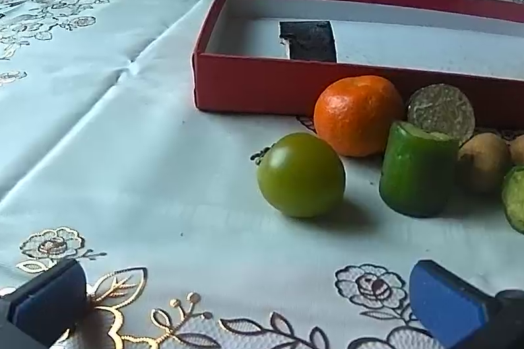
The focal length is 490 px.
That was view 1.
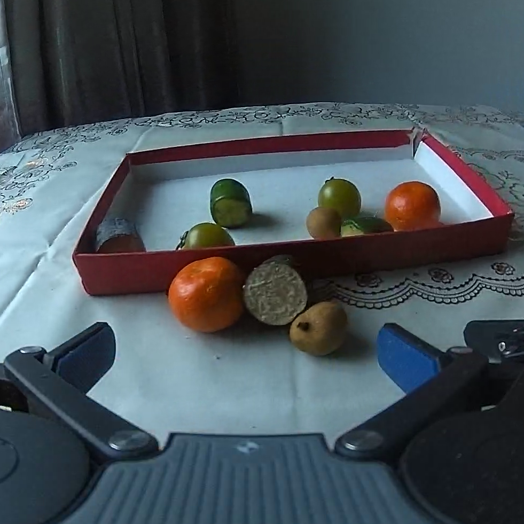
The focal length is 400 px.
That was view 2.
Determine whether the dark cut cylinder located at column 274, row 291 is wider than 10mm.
Yes
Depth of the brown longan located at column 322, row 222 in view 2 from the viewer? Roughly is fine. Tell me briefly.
284mm from the camera.
